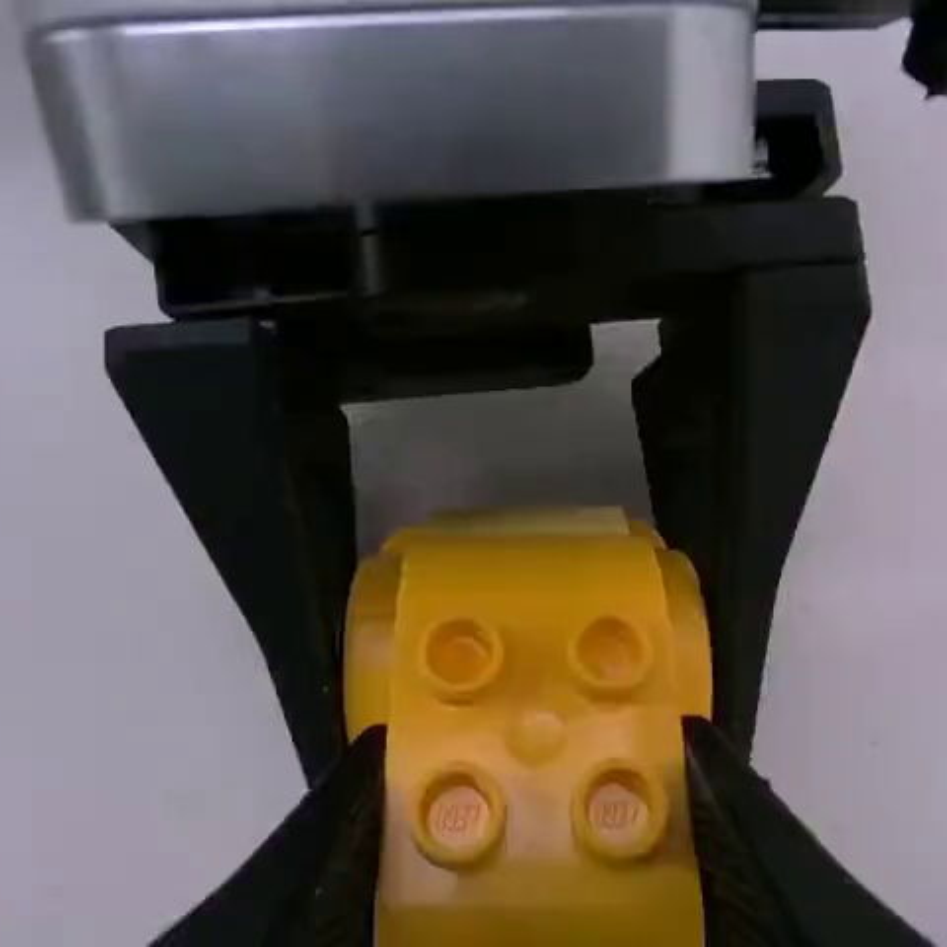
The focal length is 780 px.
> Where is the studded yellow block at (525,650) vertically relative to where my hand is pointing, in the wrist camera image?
About 16 millimetres up.
